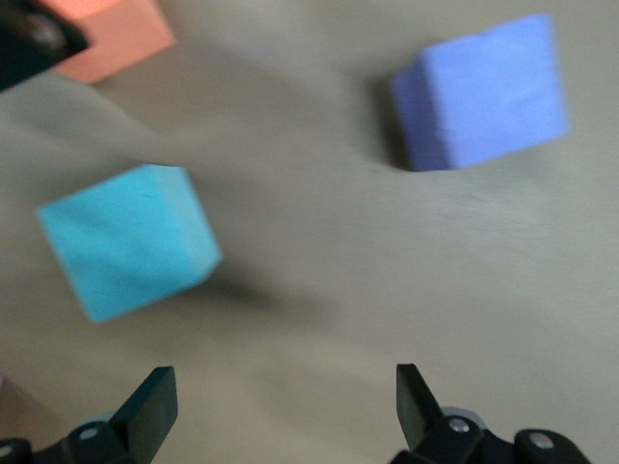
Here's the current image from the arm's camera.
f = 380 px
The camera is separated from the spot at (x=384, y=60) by 23.0 cm.
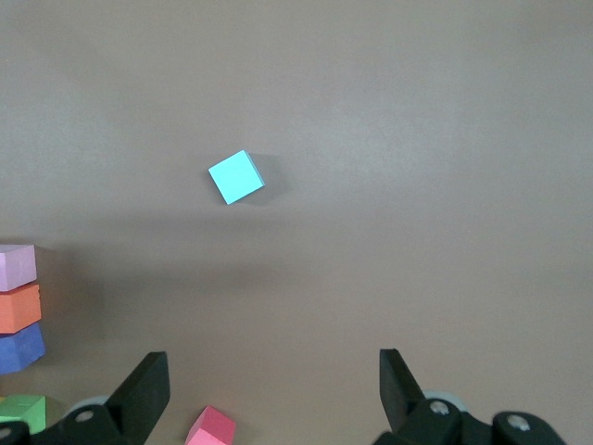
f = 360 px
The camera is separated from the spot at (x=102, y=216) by 58.6 cm.
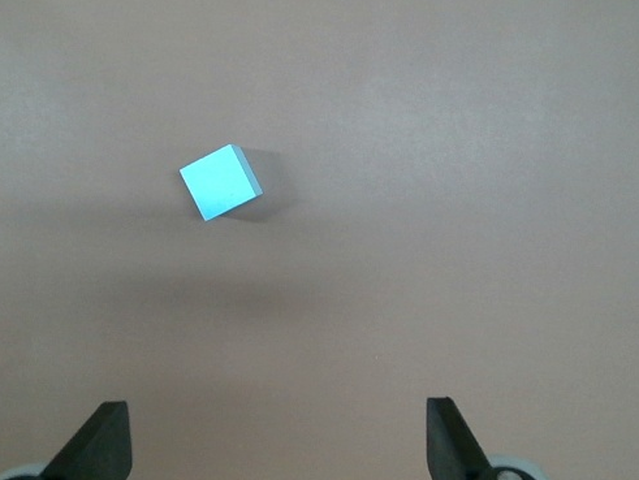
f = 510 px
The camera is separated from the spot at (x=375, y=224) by 56.9 cm.
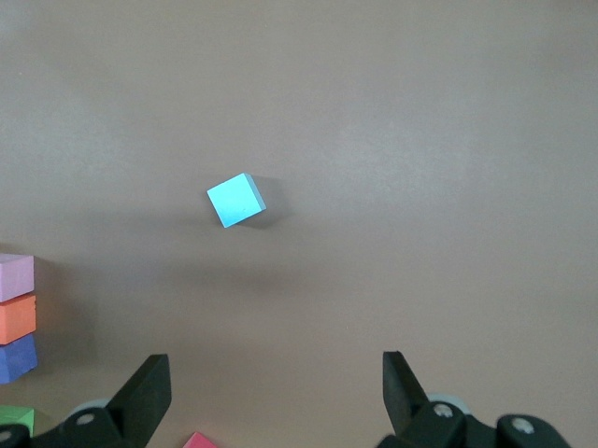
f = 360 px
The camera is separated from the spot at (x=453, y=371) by 58.0 cm.
